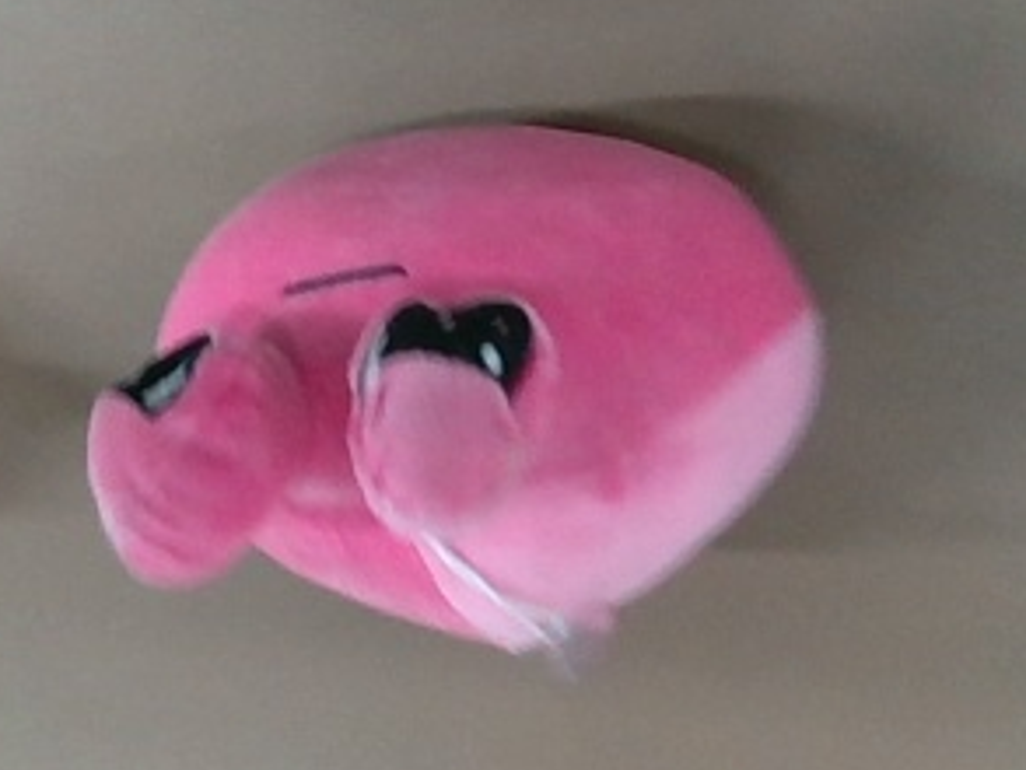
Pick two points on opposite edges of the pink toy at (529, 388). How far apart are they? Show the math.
Real size ≈ 17.4 cm
Edge pixels: (163, 320), (797, 438)
Size in pixels = √((797 - 163)² + (438 - 320)²) = 645 px
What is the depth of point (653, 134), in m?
0.419
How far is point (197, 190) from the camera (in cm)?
48.7
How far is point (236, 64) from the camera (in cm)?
46.2
